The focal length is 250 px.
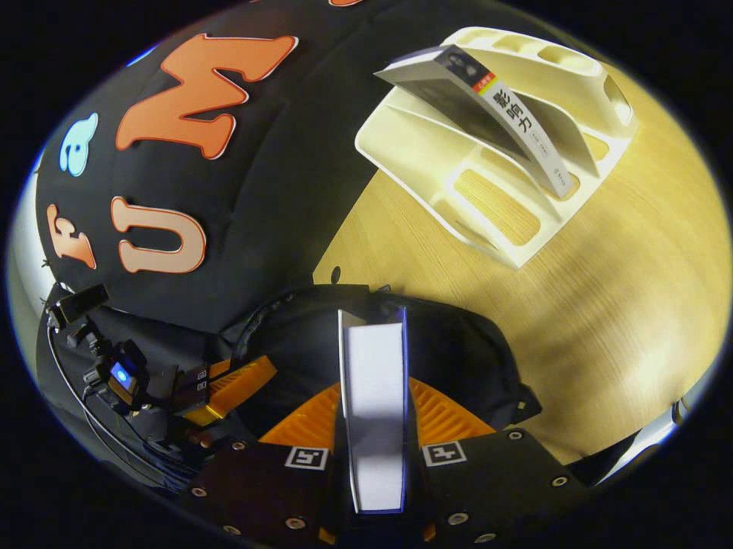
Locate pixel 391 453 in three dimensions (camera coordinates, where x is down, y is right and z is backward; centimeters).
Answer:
(10.8, 1.4, -9.7)

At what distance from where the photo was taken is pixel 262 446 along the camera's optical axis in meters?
0.062

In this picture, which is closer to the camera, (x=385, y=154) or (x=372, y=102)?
(x=385, y=154)

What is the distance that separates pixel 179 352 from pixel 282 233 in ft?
2.152

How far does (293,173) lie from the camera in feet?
1.666

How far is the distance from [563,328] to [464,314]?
0.129 meters

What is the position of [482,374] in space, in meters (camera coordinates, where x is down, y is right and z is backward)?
(0.129, 0.135, -0.237)

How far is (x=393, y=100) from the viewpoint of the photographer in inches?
9.78

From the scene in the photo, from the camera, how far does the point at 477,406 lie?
221mm

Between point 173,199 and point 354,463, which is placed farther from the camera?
point 173,199

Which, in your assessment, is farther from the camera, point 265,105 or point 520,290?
point 265,105

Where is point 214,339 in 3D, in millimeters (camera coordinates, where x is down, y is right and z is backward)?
(297, -620, -823)

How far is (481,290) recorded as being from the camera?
0.301 metres

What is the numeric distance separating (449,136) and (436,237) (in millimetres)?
194

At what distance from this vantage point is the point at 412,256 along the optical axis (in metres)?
0.430

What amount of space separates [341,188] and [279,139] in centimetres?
22.9

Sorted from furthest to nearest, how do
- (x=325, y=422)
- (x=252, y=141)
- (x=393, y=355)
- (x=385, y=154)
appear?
(x=252, y=141) → (x=385, y=154) → (x=393, y=355) → (x=325, y=422)

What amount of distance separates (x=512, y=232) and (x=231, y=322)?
101.6 centimetres

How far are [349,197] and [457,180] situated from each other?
0.346m

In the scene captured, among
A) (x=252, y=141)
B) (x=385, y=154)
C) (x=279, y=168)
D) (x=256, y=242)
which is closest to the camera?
(x=385, y=154)

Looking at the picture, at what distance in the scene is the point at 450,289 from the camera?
346mm

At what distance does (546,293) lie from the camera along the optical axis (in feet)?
0.739

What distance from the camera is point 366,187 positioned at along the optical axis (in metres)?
0.629
